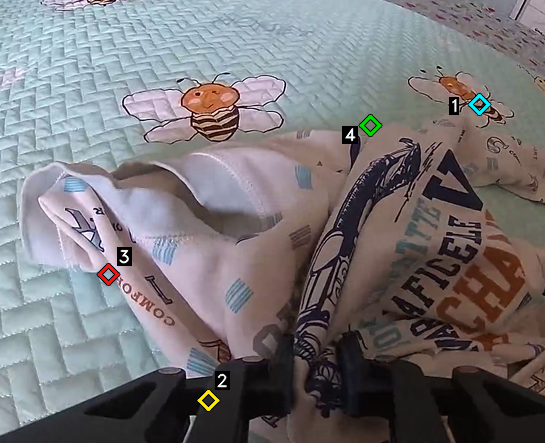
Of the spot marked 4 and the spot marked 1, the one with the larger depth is the spot marked 1.
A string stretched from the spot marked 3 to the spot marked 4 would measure 254 millimetres.
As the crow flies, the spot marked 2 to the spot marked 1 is 497 millimetres.
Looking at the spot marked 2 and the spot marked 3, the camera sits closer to the spot marked 2.
